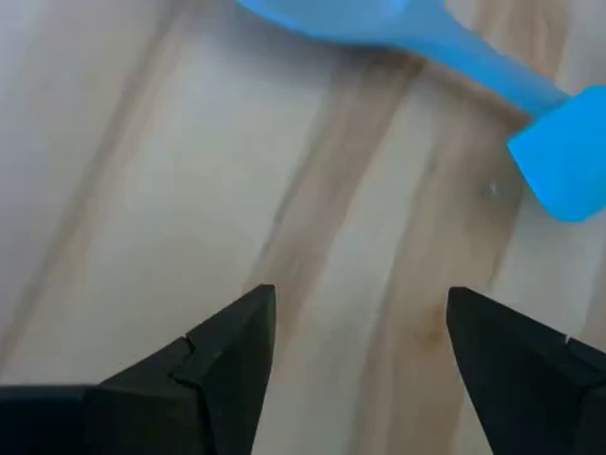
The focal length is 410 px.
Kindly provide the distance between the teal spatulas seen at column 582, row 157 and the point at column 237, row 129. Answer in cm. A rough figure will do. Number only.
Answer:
12
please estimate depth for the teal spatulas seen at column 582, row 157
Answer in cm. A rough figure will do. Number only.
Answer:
13
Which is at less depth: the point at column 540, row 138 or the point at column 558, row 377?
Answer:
point at column 558, row 377
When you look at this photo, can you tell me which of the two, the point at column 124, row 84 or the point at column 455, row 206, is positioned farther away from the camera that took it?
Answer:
point at column 455, row 206
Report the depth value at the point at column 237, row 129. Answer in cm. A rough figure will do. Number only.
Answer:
13
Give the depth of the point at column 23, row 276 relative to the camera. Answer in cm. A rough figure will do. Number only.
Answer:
12
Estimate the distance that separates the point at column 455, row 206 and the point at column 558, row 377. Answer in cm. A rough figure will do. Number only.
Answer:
9
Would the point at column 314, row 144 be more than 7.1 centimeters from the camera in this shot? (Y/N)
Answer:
Y
